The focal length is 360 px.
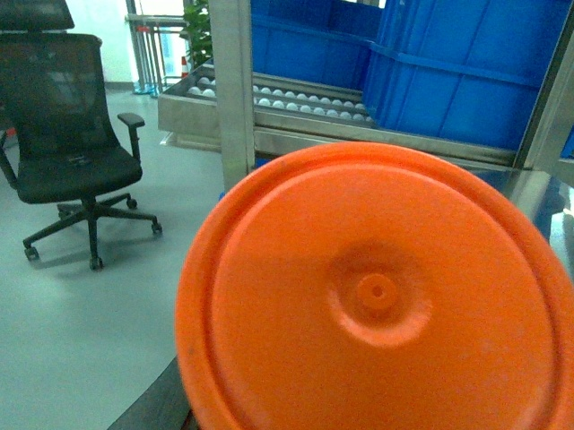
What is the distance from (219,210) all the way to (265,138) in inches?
26.19

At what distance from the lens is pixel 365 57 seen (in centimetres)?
116.5

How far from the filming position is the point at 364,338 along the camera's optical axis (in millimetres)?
73

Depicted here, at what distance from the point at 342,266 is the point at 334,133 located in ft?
2.37

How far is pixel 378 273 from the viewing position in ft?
0.25

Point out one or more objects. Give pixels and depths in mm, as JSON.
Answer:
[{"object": "orange disc", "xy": [377, 296], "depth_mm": 74}]

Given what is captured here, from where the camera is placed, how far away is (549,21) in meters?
0.69

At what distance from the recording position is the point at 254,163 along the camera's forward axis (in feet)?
2.41

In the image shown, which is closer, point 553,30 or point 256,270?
point 256,270

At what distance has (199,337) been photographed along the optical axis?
0.07 meters

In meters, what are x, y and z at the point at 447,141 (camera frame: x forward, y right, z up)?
(0.776, 0.329, 0.176)

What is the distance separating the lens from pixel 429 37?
0.72 meters

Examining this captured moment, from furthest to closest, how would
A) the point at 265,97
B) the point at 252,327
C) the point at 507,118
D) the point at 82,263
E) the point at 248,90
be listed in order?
1. the point at 82,263
2. the point at 265,97
3. the point at 507,118
4. the point at 248,90
5. the point at 252,327

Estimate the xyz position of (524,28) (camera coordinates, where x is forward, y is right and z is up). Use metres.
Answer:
(0.699, 0.449, 0.381)

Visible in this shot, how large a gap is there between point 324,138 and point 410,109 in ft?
0.70

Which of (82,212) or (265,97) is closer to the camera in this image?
(265,97)

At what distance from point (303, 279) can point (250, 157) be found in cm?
67.1

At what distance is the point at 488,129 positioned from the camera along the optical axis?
31.58 inches
